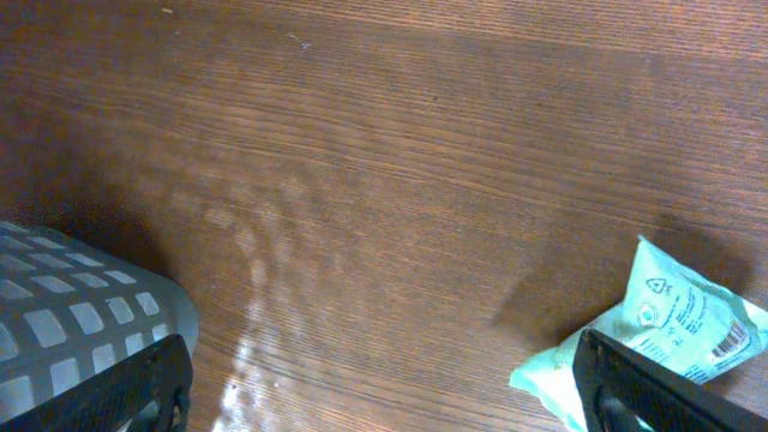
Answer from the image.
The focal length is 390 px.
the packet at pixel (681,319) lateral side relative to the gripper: right
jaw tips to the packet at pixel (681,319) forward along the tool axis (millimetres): 87
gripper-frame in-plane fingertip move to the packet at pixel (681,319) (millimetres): right: 155 / down: 65
